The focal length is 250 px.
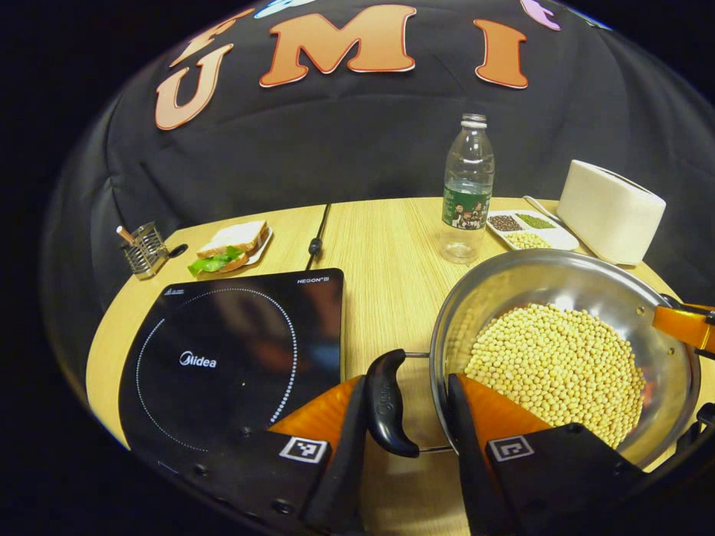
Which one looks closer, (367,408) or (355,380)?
(367,408)

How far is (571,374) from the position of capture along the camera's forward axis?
135 millimetres

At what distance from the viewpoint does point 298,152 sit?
1.719 feet

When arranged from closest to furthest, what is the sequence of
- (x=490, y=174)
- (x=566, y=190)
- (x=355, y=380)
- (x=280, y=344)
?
(x=355, y=380)
(x=280, y=344)
(x=490, y=174)
(x=566, y=190)

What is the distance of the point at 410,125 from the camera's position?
466 millimetres

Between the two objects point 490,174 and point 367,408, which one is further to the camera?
point 490,174

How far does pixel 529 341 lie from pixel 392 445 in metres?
0.175

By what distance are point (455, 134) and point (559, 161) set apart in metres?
0.343

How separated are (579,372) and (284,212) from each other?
0.647 m

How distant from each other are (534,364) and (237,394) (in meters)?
0.249

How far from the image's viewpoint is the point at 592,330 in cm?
16.1

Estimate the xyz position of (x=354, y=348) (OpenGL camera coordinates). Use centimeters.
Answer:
(-0.5, -9.1, -23.5)

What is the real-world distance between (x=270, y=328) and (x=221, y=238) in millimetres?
291

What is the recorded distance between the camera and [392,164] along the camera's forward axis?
0.542 m

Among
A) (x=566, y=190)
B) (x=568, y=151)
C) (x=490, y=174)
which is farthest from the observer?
(x=568, y=151)

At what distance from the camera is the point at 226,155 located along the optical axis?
0.517 m

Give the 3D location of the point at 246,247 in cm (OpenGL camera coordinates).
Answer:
(-18.4, 3.7, -37.2)

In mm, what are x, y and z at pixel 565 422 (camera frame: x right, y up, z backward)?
(157, -145, -102)

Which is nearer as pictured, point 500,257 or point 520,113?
point 500,257

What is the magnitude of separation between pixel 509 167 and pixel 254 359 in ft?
2.291

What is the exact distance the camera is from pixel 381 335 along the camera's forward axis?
9.67 inches

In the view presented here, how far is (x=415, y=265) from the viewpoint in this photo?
34.3 cm

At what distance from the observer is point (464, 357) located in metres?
0.180
